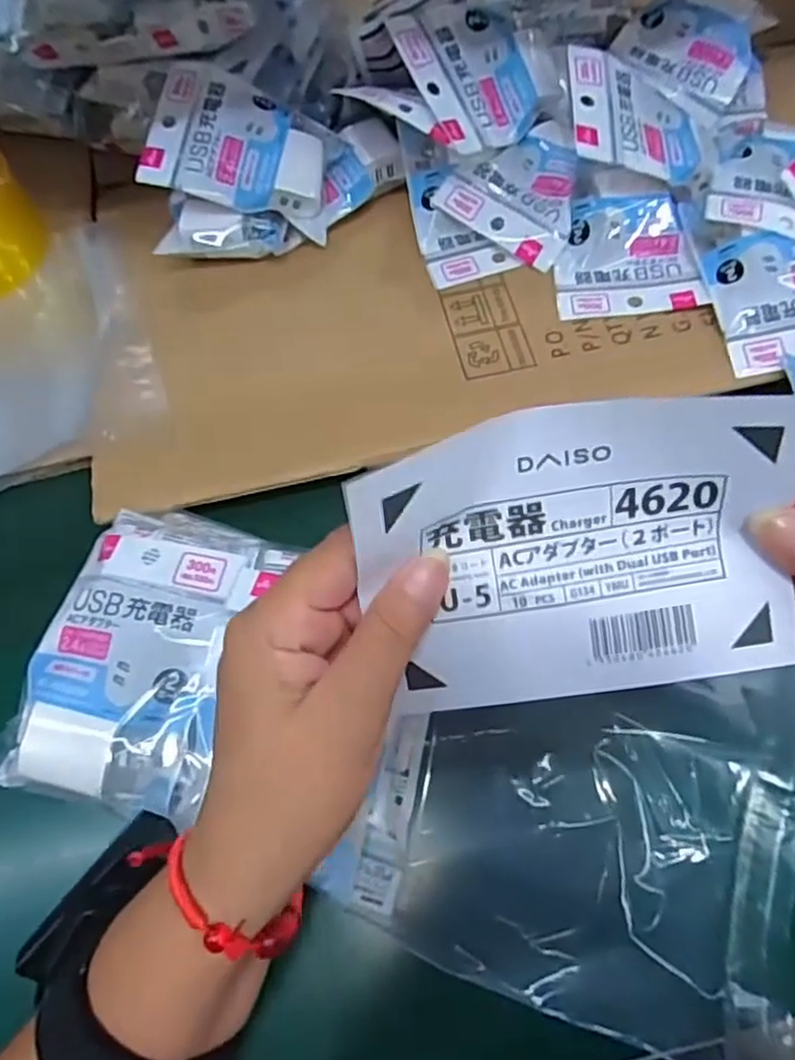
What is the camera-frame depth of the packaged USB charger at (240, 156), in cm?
47.9
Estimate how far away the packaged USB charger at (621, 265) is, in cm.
45.8
